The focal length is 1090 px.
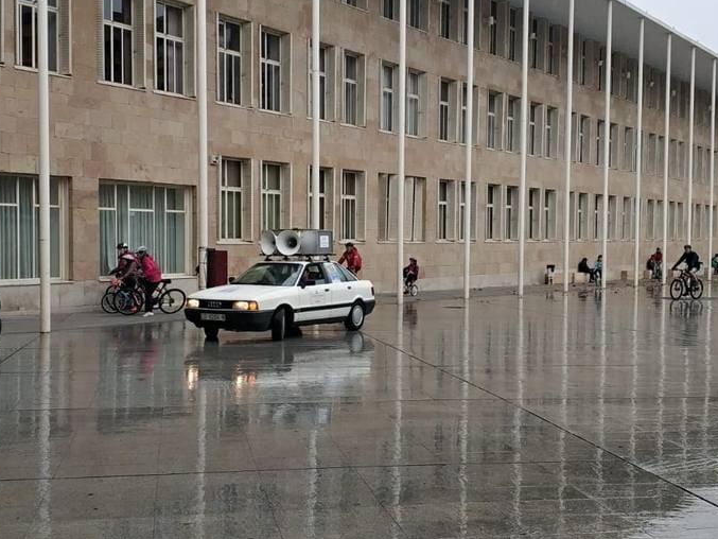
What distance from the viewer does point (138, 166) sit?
28.5 metres

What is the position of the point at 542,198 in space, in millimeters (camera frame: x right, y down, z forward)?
(8656, -3323, 51374)

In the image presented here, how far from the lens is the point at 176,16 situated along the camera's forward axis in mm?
30245

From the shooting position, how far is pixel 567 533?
21.7 feet

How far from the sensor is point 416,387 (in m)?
13.4

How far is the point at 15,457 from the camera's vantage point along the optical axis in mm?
8758

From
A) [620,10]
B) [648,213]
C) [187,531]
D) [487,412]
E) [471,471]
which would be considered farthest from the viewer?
[648,213]

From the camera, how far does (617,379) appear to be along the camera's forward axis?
1454cm

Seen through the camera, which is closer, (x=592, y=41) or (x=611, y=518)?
(x=611, y=518)

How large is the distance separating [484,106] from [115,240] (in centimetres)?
2175

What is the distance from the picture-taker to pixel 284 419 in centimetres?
1083

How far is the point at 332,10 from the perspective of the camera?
1415 inches

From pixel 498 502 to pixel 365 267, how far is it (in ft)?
101

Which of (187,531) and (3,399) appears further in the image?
(3,399)

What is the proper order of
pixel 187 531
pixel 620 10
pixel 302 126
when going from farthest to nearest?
pixel 620 10
pixel 302 126
pixel 187 531

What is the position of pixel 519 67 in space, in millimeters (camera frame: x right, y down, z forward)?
(7106, -8957, 48385)

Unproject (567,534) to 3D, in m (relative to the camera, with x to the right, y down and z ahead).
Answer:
(1.27, 1.61, 6.59)

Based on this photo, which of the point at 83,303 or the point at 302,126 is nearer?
the point at 83,303

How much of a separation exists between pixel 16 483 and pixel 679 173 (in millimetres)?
65021

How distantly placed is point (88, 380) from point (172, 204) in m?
16.9

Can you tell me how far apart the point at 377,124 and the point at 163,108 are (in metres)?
11.1

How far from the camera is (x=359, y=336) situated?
2128 centimetres

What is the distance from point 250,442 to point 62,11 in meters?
19.8
